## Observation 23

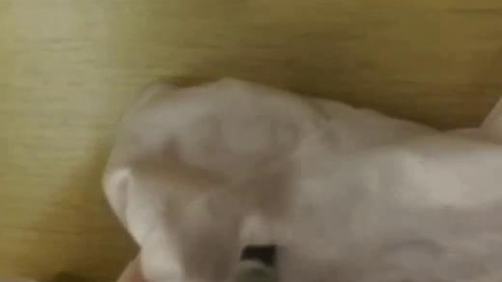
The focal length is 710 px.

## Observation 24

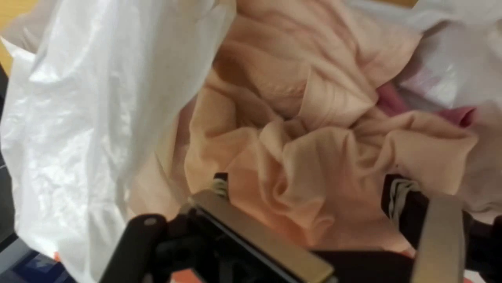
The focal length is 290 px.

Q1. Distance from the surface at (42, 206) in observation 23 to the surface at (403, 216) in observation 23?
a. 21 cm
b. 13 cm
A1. b

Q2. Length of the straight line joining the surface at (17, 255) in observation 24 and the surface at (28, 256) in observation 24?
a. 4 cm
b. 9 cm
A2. b

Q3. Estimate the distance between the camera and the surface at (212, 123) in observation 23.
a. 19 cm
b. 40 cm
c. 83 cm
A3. a

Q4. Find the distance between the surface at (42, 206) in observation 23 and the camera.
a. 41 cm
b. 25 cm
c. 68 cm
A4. b

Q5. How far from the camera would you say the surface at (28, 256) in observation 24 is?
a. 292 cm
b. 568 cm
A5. a

